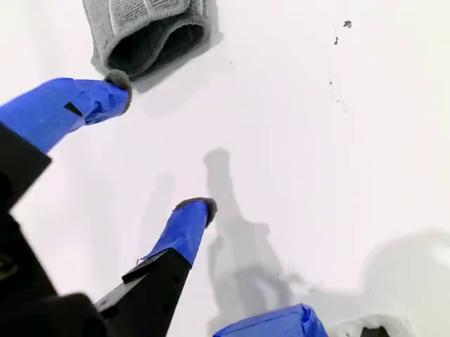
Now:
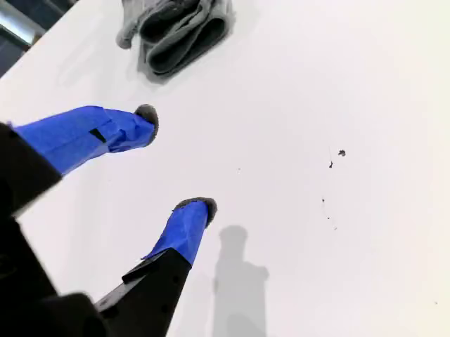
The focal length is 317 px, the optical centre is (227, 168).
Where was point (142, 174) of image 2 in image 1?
[158, 118]
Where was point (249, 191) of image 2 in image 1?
[275, 125]
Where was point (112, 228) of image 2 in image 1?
[140, 174]
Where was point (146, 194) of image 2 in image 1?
[167, 138]
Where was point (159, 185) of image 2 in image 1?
[178, 128]
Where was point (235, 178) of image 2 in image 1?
[259, 114]
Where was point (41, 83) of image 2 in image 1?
[15, 27]
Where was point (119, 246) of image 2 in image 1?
[151, 191]
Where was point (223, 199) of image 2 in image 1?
[250, 135]
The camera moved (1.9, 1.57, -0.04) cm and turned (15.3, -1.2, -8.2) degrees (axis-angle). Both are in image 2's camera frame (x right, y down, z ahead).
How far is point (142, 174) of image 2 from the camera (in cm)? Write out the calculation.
Same point in image 1: (158, 118)
Lens distortion: small
With the camera's turn undone = (158, 118) rotated by (-15.3, 1.2, 8.2) degrees = (167, 194)
Parallax in x = 167 - 142 = 25 px
Pixels from centre = 167 - 227 = -60 px
Depth = (focal length × move right - pixels from centre × move ahead) / parallax = (317 × 1.9 - (-60) × (-0.04)) / 25 = (602.3 - 2.4) / 25 = 599.9 / 25 = 24.0 cm
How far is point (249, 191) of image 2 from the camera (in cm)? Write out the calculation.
Same point in image 1: (275, 125)
Lens distortion: small
With the camera's turn undone = (275, 125) rotated by (-15.3, 1.2, 8.2) degrees = (282, 218)
Parallax in x = 282 - 249 = 33 px
Pixels from centre = 282 - 227 = 55 px
Depth = (focal length × move right - pixels from centre × move ahead) / parallax = (317 × 1.9 - 55 × (-0.04)) / 33 = (602.3 - (-2.2)) / 33 = 604.5 / 33 = 18.3 cm
